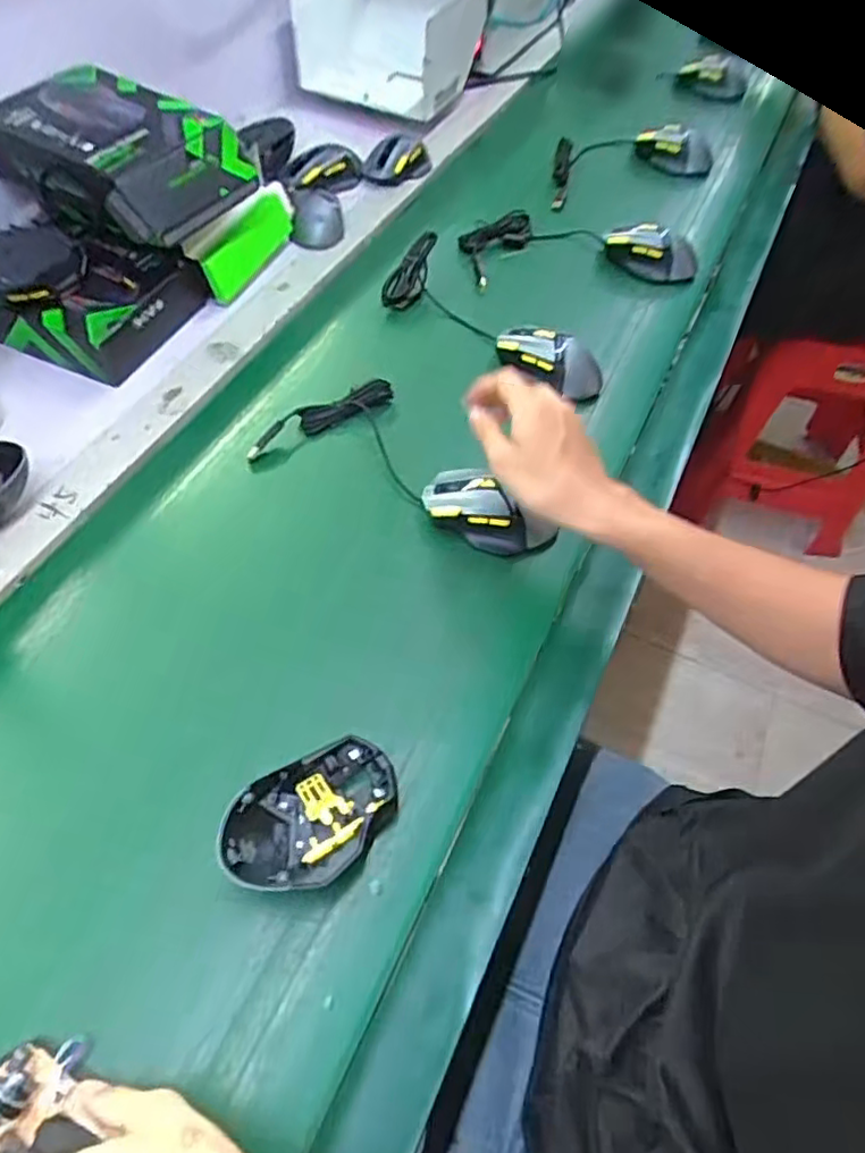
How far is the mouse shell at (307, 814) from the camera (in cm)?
45.9
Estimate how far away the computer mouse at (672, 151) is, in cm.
107.1
